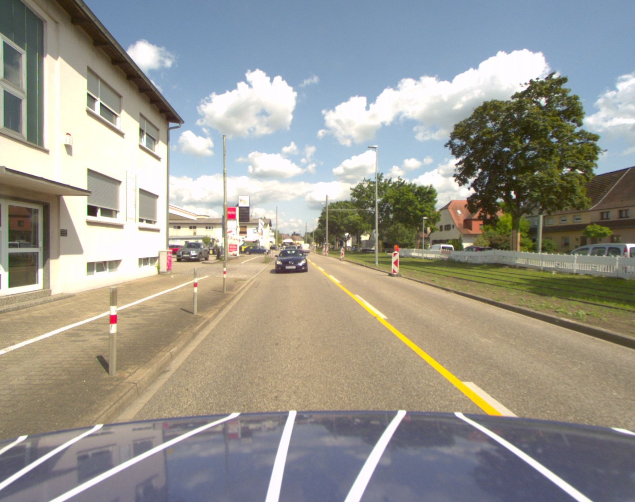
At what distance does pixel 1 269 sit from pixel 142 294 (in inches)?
141

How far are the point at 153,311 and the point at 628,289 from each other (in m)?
16.6

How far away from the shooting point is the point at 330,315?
24.7ft

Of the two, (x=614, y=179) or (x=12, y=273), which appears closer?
(x=12, y=273)

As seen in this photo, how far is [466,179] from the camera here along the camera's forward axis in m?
27.8

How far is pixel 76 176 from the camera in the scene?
329 inches

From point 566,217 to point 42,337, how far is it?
5079 centimetres

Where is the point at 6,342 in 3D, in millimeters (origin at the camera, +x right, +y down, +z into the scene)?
(-4839, 1423, 4637)

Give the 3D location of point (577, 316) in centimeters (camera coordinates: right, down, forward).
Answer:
(598, 152, 803)

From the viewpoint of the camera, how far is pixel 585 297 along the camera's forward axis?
10835 mm

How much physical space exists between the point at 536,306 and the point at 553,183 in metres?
14.2

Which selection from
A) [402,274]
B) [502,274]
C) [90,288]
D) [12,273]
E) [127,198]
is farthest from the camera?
[502,274]

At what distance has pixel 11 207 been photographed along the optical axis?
647 cm

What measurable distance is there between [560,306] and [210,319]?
9220 millimetres

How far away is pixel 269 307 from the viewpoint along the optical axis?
8.48m

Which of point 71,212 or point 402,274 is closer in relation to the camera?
point 71,212

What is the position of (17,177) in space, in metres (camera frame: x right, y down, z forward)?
(-6.58, -1.61, 6.54)

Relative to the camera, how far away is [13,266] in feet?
24.8

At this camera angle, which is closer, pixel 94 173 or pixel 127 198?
pixel 94 173

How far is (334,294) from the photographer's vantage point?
1055 centimetres

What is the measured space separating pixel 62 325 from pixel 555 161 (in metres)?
25.5

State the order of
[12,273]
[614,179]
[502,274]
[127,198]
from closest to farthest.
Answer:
[12,273], [127,198], [502,274], [614,179]

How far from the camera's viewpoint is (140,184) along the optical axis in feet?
39.8
